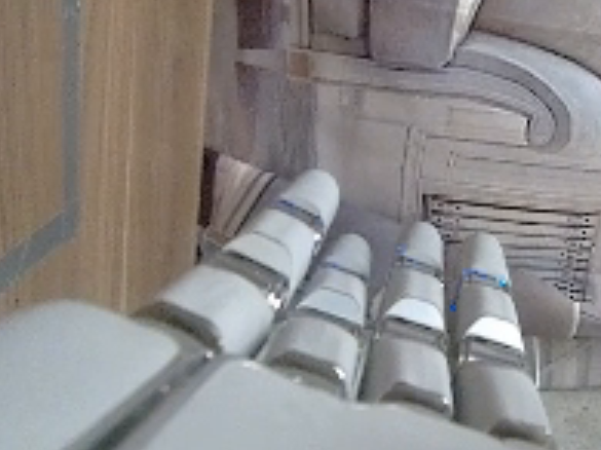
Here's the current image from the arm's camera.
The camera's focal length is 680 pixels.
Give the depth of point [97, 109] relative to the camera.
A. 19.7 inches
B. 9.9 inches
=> A. 19.7 inches
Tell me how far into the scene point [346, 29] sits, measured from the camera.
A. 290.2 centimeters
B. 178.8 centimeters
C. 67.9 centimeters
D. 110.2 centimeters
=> C. 67.9 centimeters
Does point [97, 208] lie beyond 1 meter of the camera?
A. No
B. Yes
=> A. No
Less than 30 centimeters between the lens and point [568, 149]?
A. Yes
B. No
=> B. No
